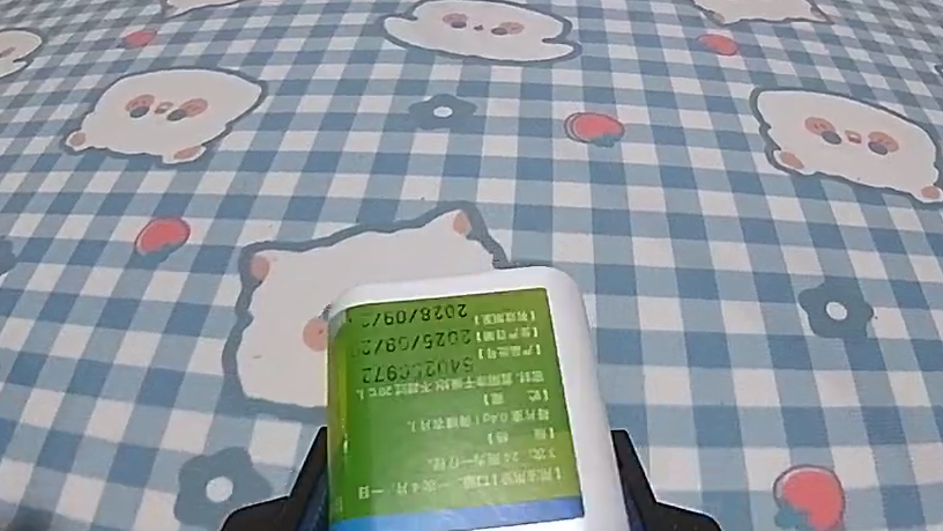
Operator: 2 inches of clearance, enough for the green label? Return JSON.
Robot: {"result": true}
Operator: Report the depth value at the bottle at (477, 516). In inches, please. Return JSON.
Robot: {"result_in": 3.4}
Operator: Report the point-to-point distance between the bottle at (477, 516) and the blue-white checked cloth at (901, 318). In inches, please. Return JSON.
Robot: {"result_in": 8.6}
